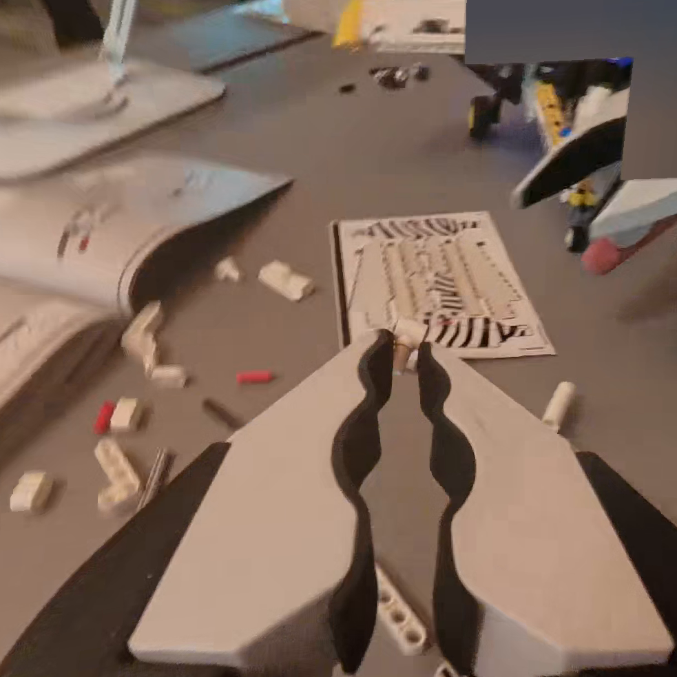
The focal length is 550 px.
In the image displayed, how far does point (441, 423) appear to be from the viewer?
10.2cm

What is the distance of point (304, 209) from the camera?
15.38 inches

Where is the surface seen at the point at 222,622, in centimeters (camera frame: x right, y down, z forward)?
(-1.3, 3.5, 6.6)

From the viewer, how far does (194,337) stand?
29.7 centimetres

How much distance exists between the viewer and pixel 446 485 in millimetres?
108

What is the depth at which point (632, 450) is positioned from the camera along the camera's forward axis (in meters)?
0.215

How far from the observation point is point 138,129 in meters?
0.497

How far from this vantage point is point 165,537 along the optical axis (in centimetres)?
8.0

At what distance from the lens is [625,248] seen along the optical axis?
24.4cm

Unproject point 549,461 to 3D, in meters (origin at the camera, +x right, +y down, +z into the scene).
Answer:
(0.035, 0.021, 0.086)

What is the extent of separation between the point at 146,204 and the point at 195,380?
13.8 centimetres

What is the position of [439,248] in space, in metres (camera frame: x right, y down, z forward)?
(0.065, -0.052, 0.343)

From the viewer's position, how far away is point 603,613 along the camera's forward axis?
61mm
